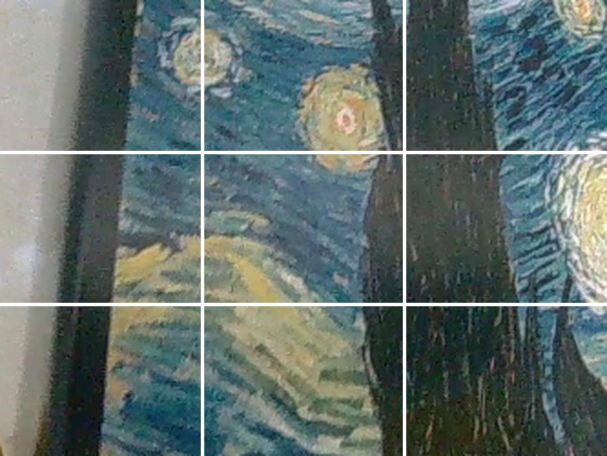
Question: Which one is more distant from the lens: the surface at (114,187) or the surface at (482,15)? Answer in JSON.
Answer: {"value": "surface at (482,15)"}

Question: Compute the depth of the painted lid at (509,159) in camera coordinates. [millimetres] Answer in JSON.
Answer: {"value_mm": 110}

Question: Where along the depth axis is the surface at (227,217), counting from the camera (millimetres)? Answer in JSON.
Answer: {"value_mm": 90}

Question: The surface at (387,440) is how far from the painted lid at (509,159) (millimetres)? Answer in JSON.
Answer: {"value_mm": 46}

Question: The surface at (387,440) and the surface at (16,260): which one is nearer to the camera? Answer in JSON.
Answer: {"value": "surface at (387,440)"}

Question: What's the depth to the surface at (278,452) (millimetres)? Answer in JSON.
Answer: {"value_mm": 88}

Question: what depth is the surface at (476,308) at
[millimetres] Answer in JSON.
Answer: {"value_mm": 103}

